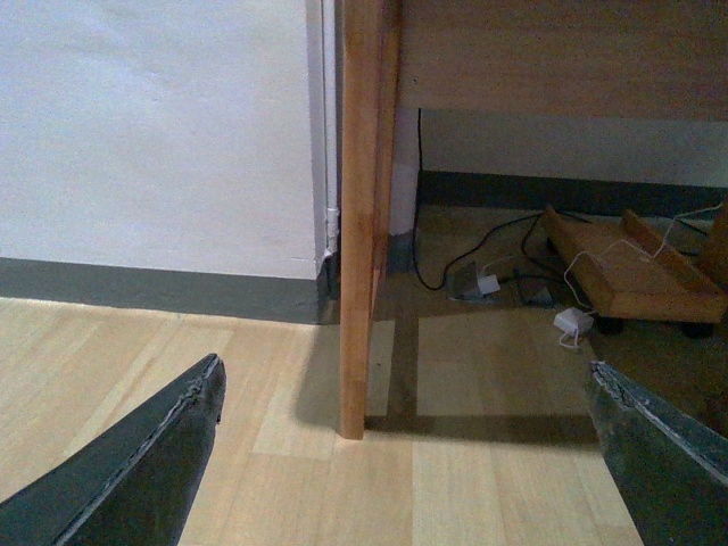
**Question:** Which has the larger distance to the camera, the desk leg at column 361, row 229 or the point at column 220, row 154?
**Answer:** The point at column 220, row 154

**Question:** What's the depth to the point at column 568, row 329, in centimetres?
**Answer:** 92.4 centimetres

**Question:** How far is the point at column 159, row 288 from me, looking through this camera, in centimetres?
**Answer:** 98.9 centimetres

